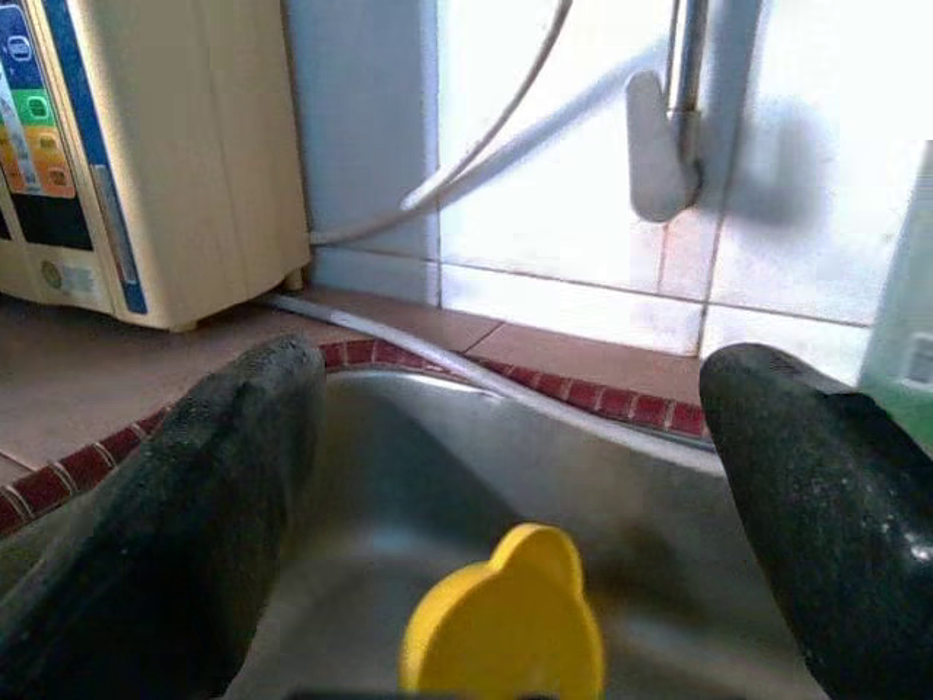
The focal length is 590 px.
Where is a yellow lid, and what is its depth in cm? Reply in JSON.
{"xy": [503, 629], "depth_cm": 28.0}
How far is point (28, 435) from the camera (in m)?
0.290
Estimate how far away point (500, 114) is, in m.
0.354
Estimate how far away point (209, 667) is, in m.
0.062
